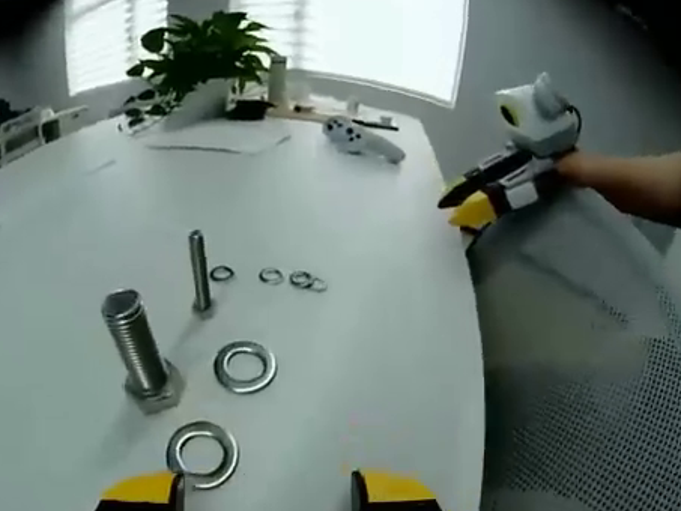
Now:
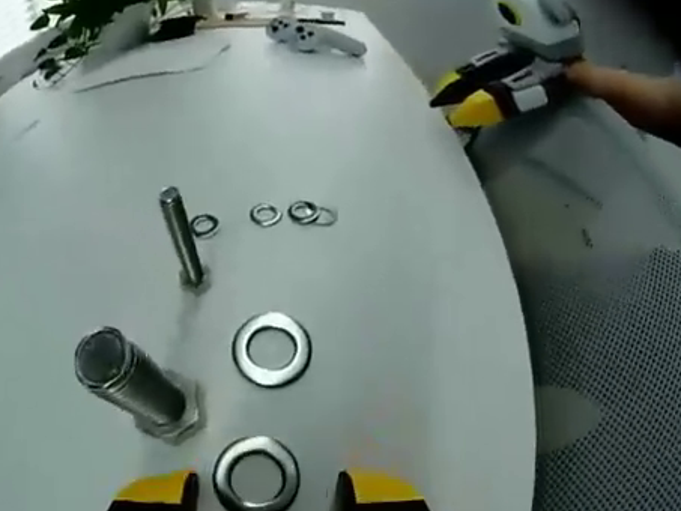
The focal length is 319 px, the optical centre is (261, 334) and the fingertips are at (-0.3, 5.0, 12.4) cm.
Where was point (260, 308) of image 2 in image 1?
[247, 338]
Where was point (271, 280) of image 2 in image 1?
[261, 321]
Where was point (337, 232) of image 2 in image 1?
[326, 297]
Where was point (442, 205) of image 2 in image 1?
[426, 289]
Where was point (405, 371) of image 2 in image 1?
[353, 406]
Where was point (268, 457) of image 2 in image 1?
[217, 440]
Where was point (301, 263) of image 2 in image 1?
[289, 314]
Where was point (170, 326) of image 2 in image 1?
[172, 338]
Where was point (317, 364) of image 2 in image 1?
[280, 384]
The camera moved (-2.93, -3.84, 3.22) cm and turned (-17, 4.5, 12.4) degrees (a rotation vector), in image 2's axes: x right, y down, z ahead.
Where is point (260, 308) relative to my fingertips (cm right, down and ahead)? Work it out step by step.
Same point in image 1: (247, 338)
Lens distortion: small
With the camera's turn undone = (247, 338) rotated by (17, -4.5, -12.4) degrees = (211, 247)
Disparity in y = 247 - 308 = -61 px
Pixels from centre = 247 - 334 = -87 px
Depth = (focal length · move down - pixels from centre · move ahead) / disparity = (319 · (-3.84) - (-87) · 3.22) / (-61) = (-1224.96 - (-280.14)) / (-61) = -944.82 / (-61) = 15.5 cm
Right of the camera = (x - centre x) · depth / focal length = (260 - 261) · 15.5 / 319 = 0.0 cm
Down from the camera = (y - centre y) · depth / focal length = (308 - 334) · 15.5 / 319 = -1.3 cm
Offset = (right, down, depth) - fingertips = (0.0, -1.3, 15.5) - (-0.3, 5.0, 12.4) = (0.3, -6.3, 3.1) cm
Between the fingers? no
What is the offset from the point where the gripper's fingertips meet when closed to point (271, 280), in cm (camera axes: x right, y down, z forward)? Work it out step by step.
Same point in image 1: (261, 321)
Lens distortion: small
With the camera's turn undone = (261, 321) rotated by (17, -4.5, -12.4) degrees = (221, 226)
Disparity in y = 226 - 280 = -54 px
Pixels from centre = 226 - 334 = -108 px
Depth = (focal length · move down - pixels from centre · move ahead) / disparity = (319 · (-3.84) - (-108) · 3.22) / (-54) = (-1224.96 - (-347.76)) / (-54) = -877.2 / (-54) = 16.2 cm
Right of the camera = (x - centre x) · depth / focal length = (271 - 261) · 16.2 / 319 = 0.5 cm
Down from the camera = (y - centre y) · depth / focal length = (280 - 334) · 16.2 / 319 = -2.7 cm
Offset = (right, down, depth) - fingertips = (0.5, -2.7, 16.2) - (-0.3, 5.0, 12.4) = (0.8, -7.7, 3.8) cm
Between the fingers? no
